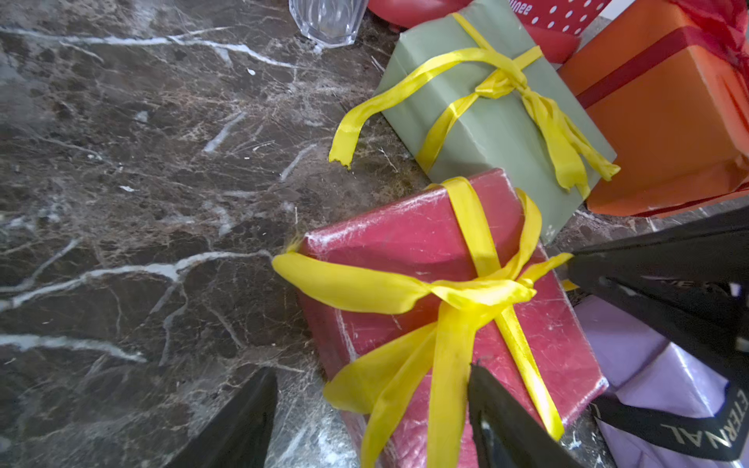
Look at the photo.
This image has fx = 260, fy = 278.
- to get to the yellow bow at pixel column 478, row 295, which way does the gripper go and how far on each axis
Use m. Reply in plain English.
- 0.045 meters to the right, 0.017 meters up and 0.024 meters forward, relative to the hand.
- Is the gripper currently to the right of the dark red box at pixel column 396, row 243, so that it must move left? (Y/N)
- N
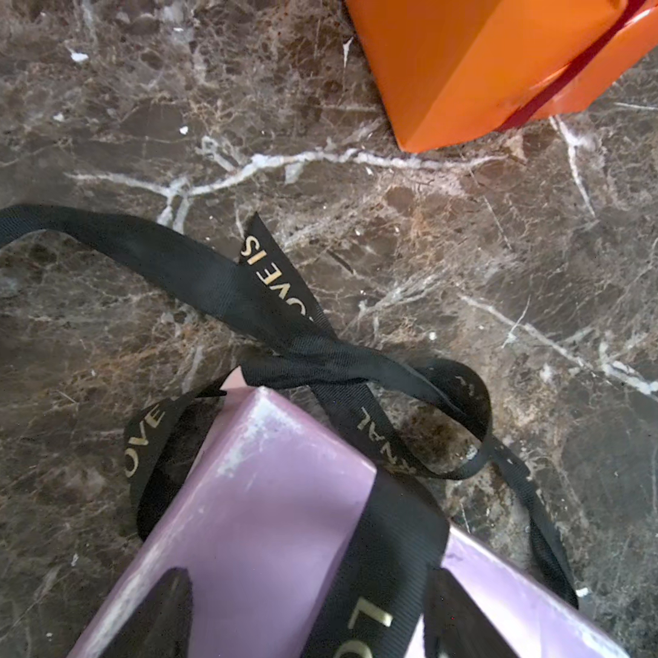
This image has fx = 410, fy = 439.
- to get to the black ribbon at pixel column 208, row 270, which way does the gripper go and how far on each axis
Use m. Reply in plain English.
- 0.043 meters to the left, 0.040 meters up and 0.118 meters forward, relative to the hand.
